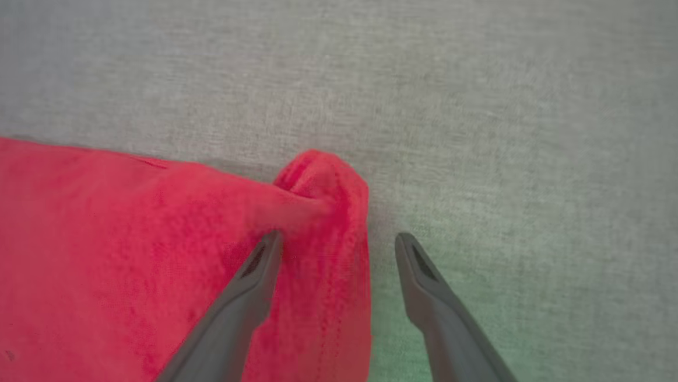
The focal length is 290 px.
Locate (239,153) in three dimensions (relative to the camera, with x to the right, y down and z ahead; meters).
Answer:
(-0.044, -0.016, 0.127)

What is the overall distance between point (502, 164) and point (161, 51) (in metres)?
0.17

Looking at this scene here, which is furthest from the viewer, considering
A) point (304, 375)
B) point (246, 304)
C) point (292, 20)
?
point (292, 20)

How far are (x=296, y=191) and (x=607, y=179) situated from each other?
12.7 centimetres

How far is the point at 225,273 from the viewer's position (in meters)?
0.11

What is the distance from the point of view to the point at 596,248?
0.11m

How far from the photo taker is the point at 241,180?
11.2 centimetres

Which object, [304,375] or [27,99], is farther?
[27,99]

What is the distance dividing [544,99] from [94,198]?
20.0cm

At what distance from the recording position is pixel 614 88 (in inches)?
4.92

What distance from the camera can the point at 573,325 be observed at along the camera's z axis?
0.11 meters

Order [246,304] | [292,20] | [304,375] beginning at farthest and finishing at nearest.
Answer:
[292,20]
[304,375]
[246,304]

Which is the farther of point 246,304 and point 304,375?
point 304,375

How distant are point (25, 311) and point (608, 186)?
0.820 feet

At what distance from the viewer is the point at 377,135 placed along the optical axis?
126mm

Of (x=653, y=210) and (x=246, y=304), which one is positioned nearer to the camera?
(x=246, y=304)

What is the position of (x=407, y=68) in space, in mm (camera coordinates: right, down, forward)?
(31, -56, 133)

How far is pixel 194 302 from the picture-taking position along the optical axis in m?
0.11

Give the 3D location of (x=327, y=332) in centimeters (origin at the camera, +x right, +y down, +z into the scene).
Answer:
(-0.4, 5.1, 10.3)

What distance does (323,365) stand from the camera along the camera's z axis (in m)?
0.10

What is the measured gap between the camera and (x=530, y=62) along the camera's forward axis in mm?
130

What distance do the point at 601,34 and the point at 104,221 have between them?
0.791ft

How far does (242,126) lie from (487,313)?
12.8 centimetres
